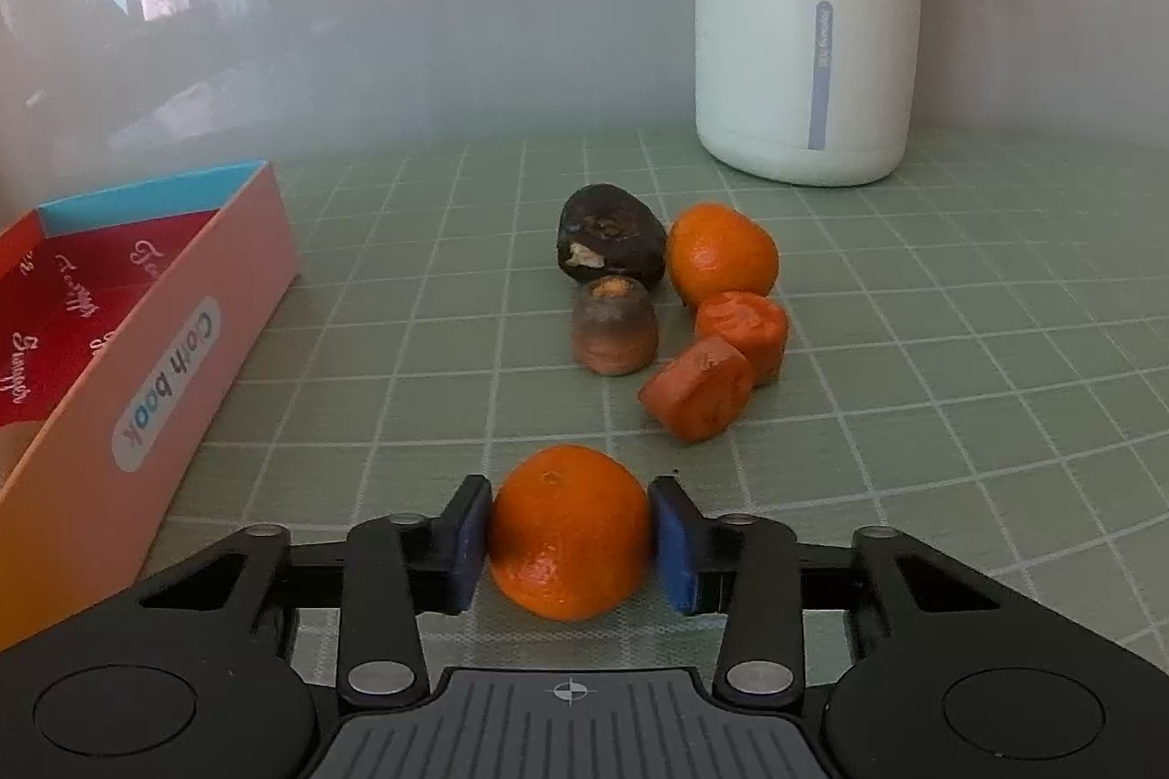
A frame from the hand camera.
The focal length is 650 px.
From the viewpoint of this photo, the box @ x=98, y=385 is 14.8 cm away.
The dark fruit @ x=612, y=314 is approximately 2.9 cm in width.
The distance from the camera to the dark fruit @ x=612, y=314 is 21.4 cm.
